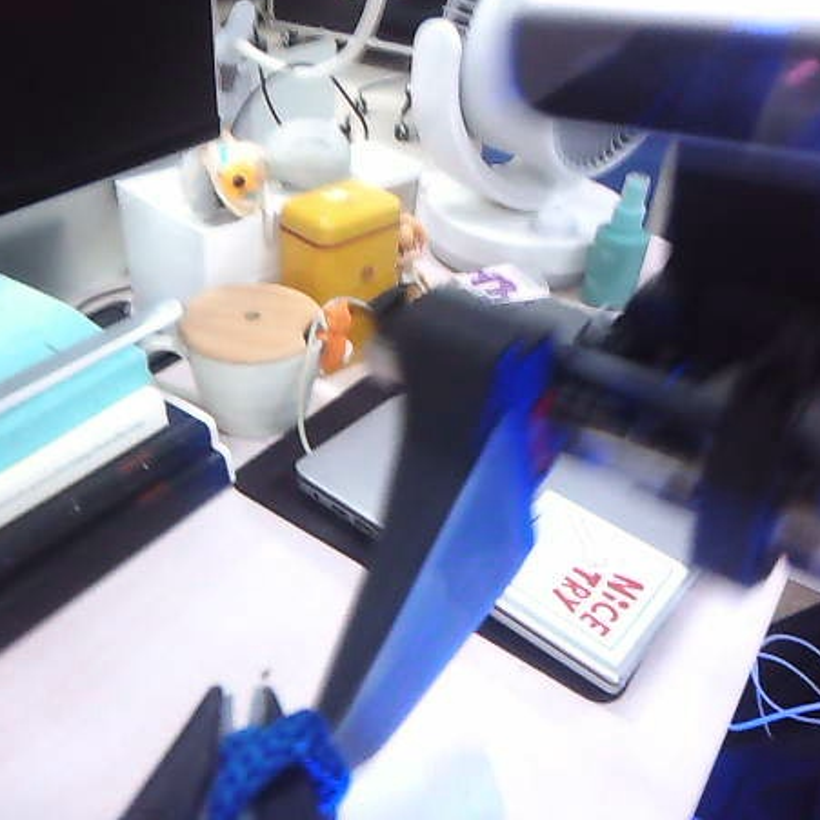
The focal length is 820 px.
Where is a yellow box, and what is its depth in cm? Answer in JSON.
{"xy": [339, 228], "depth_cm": 59.6}
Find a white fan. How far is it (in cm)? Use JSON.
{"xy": [530, 211], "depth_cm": 80.1}
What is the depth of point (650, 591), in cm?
45.3
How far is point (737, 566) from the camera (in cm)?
14.6
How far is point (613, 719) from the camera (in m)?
0.42
